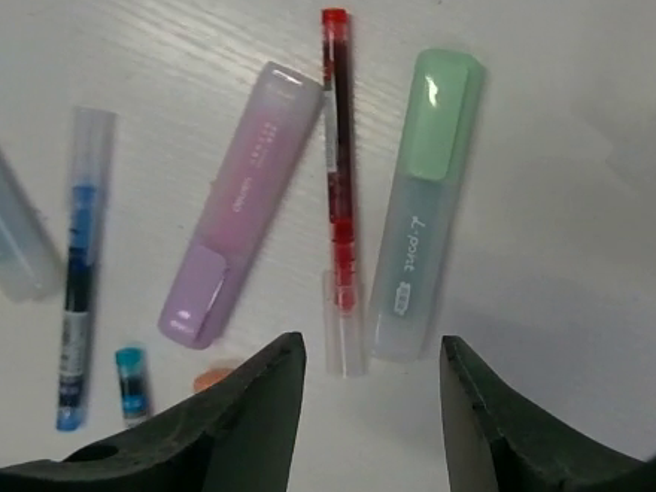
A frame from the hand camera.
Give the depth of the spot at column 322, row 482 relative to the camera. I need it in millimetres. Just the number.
254

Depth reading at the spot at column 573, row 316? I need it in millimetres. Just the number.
221

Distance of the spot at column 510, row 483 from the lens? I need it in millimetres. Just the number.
61

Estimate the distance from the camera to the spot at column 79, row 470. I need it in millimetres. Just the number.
67

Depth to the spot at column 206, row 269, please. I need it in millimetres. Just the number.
234

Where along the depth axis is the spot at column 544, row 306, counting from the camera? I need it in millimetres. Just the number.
223

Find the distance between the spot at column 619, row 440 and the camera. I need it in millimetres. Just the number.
226

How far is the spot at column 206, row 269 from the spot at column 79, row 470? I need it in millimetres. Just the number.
169

